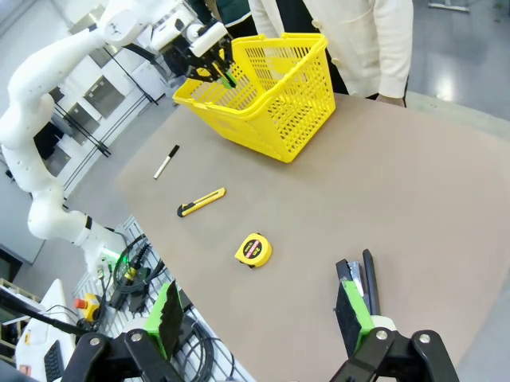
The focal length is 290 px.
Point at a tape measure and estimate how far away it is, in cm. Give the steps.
Pixel: (256, 250)
Endpoints: (246, 264), (264, 238)
Apparent span = √((264 − 246)² + (264 − 238)²) = 32 px
Actual span ≈ 5.8 cm
Depth = focal length × actual span ÷ apparent span = 290 × 5.8 ÷ 32 = 52.6 cm
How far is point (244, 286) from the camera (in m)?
0.51
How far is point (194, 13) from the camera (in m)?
0.50
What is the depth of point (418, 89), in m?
1.69
